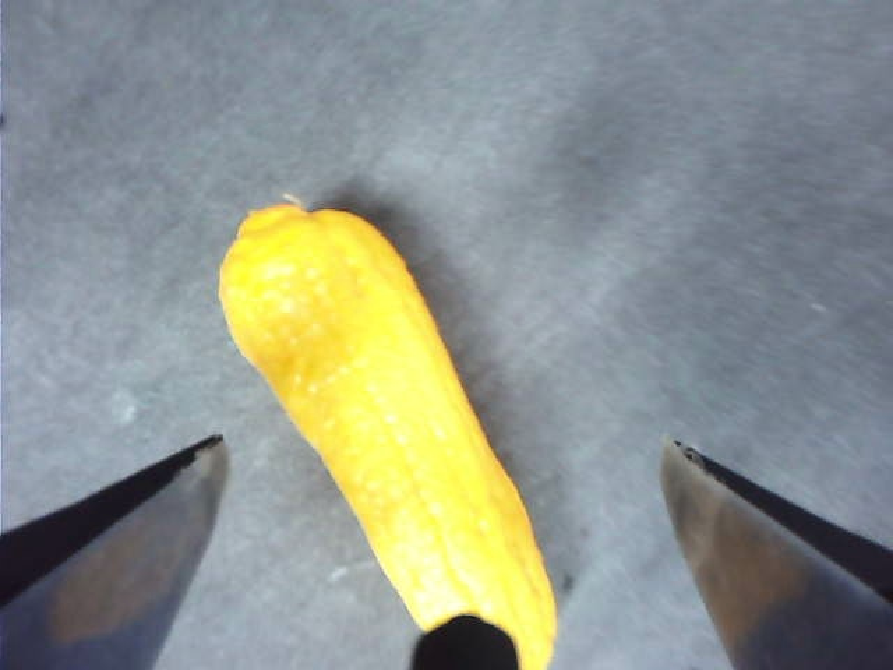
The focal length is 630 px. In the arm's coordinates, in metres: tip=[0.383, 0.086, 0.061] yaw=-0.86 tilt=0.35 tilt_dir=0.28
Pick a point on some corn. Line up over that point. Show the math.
Corn: at (376, 433)
Spot straight below the gripper: (446, 438)
Error right in the picture ≈ -0.016 m
Error up in the picture ≈ 0.002 m
Picture right, in the arm's axes = (cos(yaw), sin(yaw)) = (cos(-0.86), sin(-0.86)) = (0.652, -0.758)
Picture up, in the arm's axes = (-sin(yaw), cos(yaw)) = (0.758, 0.652)
Move = error right × picture right + error up × picture up = -0.016 × (0.652, -0.758) + 0.002 × (0.758, 0.652) = (-0.009, 0.013) m
Target = tip + move = (0.383, 0.086) + (-0.009, 0.013) = (0.374, 0.099) m
Length of the move = √((-0.009)² + 0.013²) = 0.016 m
Lined up to begin with (within 0.02 m)? 0.016 < 0.02, so yes
